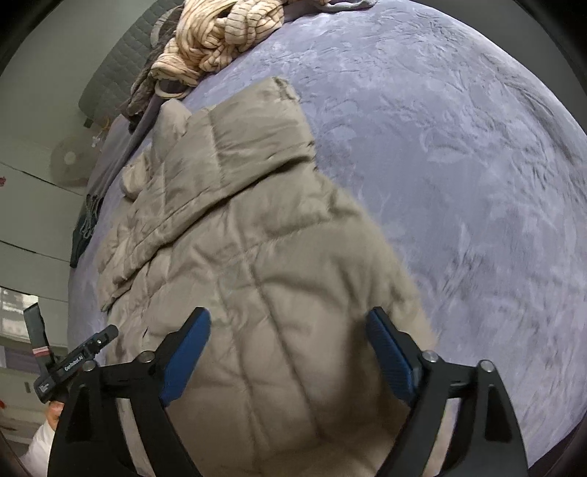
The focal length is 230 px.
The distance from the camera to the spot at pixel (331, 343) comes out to 13cm.
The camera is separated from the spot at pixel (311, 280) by 15cm.
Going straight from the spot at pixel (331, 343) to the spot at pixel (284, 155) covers 15cm.
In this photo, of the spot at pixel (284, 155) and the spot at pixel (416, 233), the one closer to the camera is the spot at pixel (416, 233).
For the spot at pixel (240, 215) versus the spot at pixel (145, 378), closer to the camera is the spot at pixel (145, 378).
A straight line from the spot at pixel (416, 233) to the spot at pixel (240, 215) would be 14cm long.
